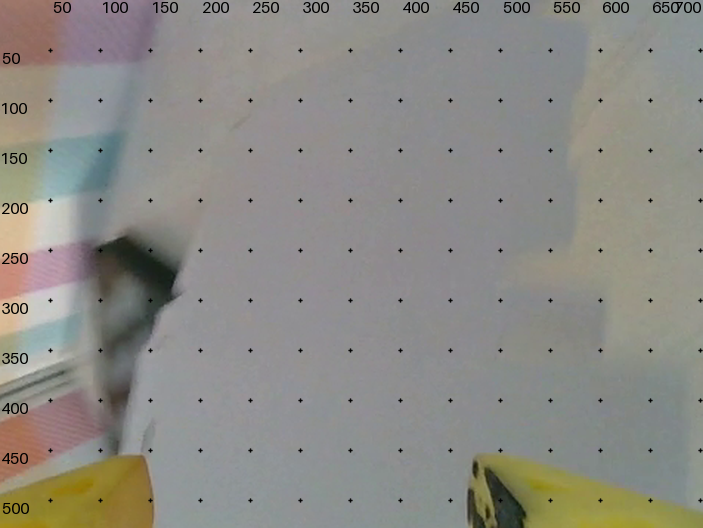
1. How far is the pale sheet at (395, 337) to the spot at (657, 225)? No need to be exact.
A string stretched from the pale sheet at (395, 337) to the spot at (657, 225) would measure 181 millimeters.
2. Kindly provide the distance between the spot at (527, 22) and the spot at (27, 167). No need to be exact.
A straight line from the spot at (527, 22) to the spot at (27, 167) would be 462 millimeters long.
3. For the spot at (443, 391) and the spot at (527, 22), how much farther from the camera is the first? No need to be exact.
In this image, the spot at (443, 391) is behind the spot at (527, 22) by roughly 99 millimeters.
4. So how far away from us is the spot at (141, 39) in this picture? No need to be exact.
Along the camera's viewing axis, the spot at (141, 39) is 494 millimeters out.
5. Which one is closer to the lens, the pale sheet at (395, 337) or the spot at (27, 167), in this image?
Comparing the pale sheet at (395, 337) with the spot at (27, 167), the nearer to the camera is the pale sheet at (395, 337).
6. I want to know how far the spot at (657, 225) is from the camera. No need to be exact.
The spot at (657, 225) appears at a camera distance of 274 millimeters.
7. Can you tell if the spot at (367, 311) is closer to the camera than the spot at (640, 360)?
no
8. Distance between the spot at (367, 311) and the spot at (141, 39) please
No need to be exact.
The segment joining the spot at (367, 311) and the spot at (141, 39) has a length of 313 millimeters.
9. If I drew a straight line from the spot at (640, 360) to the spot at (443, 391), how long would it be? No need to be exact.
The distance from the spot at (640, 360) to the spot at (443, 391) is 126 millimeters.
